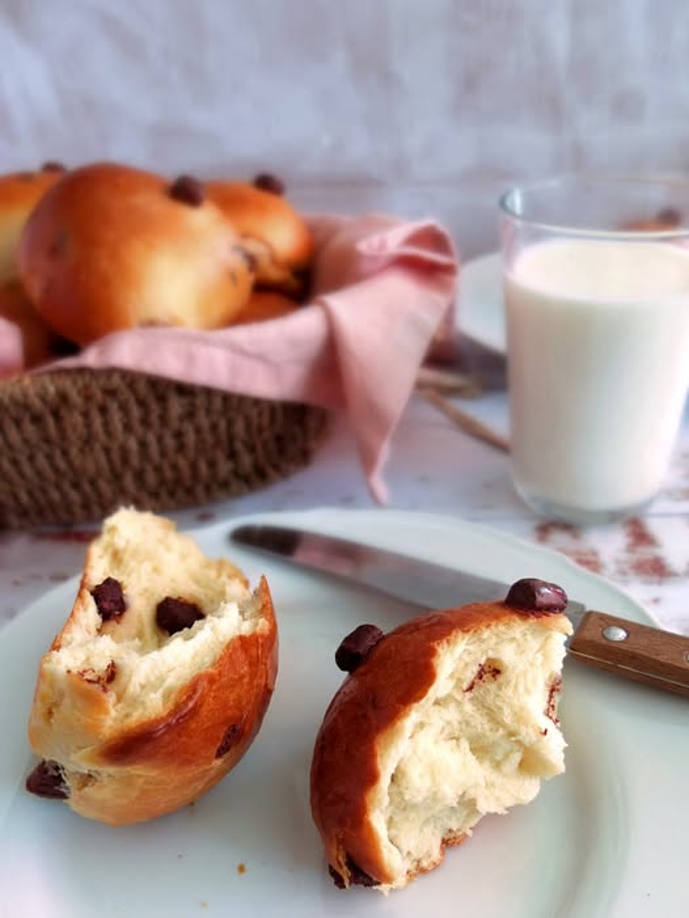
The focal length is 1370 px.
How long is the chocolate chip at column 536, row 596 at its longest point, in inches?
0.6 in

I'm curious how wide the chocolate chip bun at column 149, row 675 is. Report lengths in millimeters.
56 mm

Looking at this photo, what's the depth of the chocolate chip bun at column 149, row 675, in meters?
0.347 m

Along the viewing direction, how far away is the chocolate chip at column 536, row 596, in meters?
0.355 m

